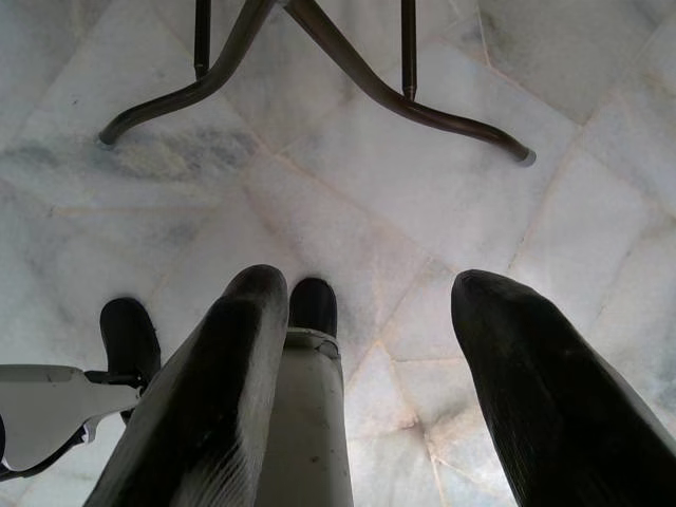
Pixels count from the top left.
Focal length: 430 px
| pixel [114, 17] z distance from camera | 0.680 meters |
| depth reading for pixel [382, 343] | 0.641 meters |
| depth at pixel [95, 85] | 0.674 meters |
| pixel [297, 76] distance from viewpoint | 0.669 meters |
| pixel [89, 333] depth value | 0.650 meters |
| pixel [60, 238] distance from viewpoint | 0.660 meters |
